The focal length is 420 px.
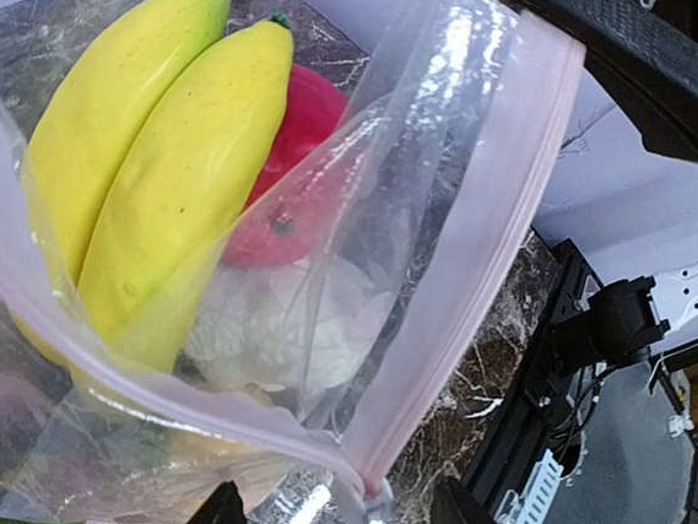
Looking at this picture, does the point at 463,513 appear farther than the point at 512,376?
No

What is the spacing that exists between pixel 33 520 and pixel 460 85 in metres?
0.25

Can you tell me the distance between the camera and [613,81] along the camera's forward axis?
0.237 feet

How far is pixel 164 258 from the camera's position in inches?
3.60

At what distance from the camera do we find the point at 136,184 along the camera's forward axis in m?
0.09

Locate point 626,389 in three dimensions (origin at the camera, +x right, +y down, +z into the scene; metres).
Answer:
(0.427, 0.189, 0.529)

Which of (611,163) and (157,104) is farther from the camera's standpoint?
(611,163)

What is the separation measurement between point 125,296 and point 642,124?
13.2 centimetres

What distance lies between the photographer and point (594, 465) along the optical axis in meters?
0.43

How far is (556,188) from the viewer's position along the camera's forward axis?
0.59 meters

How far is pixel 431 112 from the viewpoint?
3.13 inches

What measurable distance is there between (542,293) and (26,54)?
2.191ft

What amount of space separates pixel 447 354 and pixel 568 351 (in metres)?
0.44

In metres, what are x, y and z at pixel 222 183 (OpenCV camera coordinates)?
(-0.029, -0.018, 0.094)

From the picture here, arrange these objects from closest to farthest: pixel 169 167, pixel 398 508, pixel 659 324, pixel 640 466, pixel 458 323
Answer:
pixel 458 323 < pixel 169 167 < pixel 398 508 < pixel 659 324 < pixel 640 466

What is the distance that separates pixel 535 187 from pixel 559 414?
1.492 ft

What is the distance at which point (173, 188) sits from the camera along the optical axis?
3.54 inches

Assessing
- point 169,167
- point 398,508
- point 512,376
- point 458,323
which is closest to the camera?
point 458,323

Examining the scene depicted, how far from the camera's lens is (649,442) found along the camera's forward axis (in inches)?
20.29

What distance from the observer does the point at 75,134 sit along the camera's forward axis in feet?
0.29

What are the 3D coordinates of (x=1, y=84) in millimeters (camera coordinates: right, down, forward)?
(-328, -175, 280)

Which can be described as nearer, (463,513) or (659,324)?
(463,513)

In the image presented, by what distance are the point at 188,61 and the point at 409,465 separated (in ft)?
1.07
